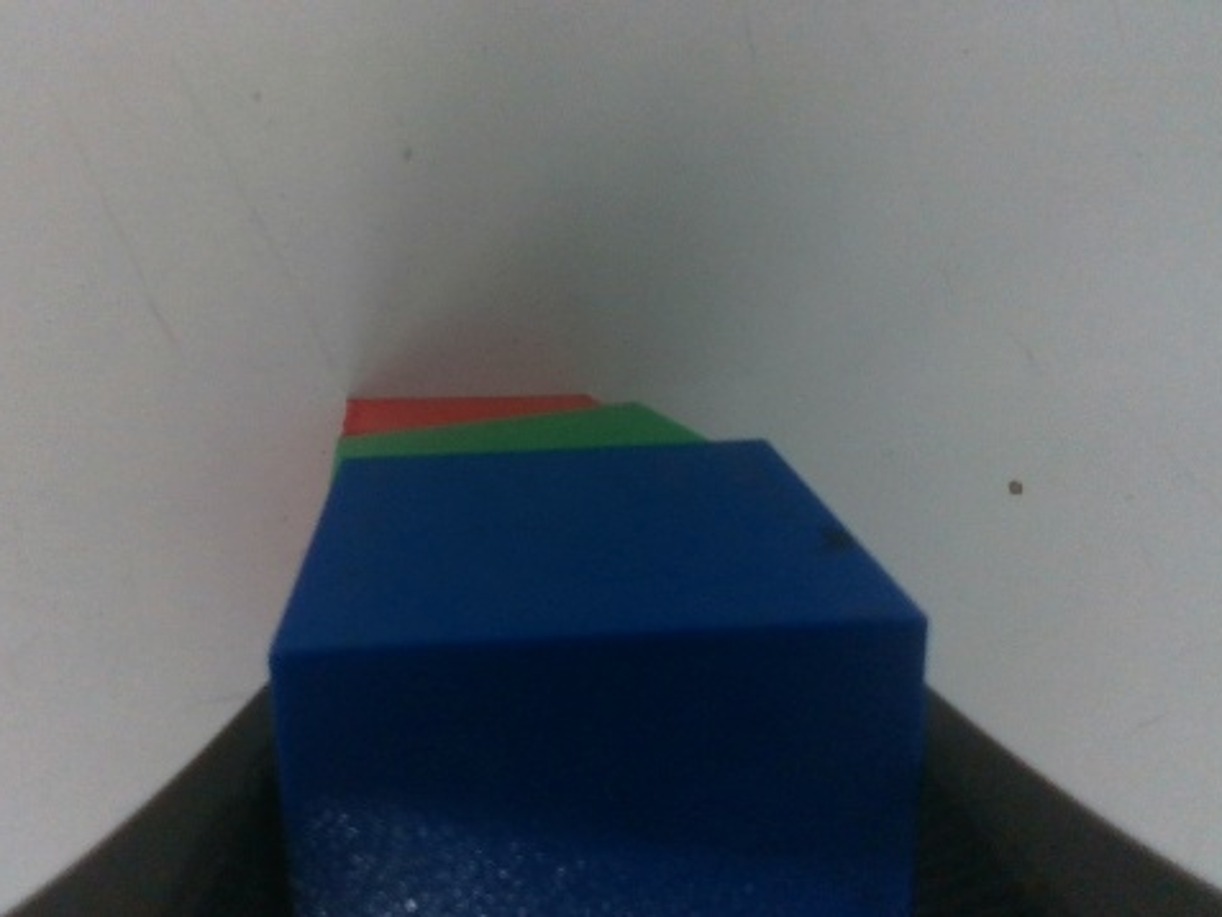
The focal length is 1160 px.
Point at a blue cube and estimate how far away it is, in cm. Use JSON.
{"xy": [598, 649], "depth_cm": 10.0}
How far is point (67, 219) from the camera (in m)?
0.220
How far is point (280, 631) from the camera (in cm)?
10.1
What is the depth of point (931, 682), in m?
0.267
